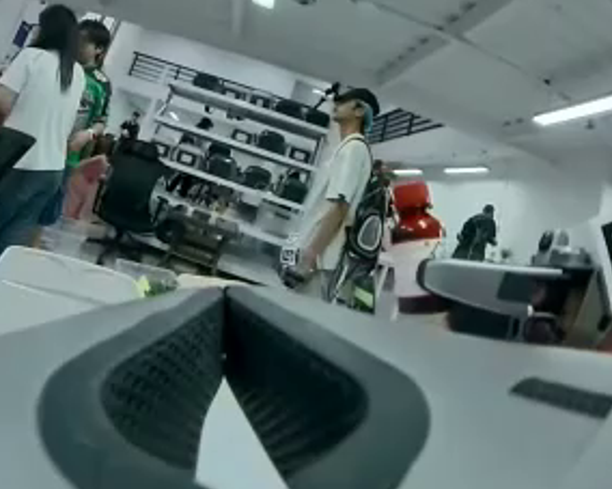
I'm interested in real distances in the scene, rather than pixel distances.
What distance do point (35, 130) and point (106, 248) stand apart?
1.714 meters

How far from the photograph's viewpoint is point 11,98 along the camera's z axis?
2.790ft

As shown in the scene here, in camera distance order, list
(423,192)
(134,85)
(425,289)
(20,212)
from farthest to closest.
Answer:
1. (134,85)
2. (20,212)
3. (423,192)
4. (425,289)

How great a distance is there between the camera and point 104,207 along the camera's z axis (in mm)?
2544

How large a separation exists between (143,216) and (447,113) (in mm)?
3880

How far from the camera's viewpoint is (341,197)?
146.9cm

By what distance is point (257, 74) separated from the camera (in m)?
3.885

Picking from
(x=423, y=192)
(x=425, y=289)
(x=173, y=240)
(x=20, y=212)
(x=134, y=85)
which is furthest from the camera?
(x=134, y=85)

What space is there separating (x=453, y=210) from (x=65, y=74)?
569.2 cm

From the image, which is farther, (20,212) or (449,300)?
(20,212)

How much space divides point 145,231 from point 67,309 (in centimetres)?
260.0

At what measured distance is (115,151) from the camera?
257.1cm

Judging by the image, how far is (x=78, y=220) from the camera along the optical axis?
238.5cm

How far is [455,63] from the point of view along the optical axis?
9.827ft

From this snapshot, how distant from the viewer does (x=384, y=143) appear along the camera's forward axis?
546.4 cm

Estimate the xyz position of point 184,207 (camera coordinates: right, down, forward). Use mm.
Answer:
(-1100, -298, 2857)

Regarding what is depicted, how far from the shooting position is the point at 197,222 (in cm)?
293.0

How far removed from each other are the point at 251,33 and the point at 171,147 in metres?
1.732

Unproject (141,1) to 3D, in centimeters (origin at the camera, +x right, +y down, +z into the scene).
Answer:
(-194.3, -291.4, 284.5)

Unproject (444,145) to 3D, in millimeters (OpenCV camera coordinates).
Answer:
(2250, -1435, 5034)

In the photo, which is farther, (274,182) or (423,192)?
(274,182)

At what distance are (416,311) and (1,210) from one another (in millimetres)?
1584

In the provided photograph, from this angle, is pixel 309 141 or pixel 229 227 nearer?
pixel 229 227
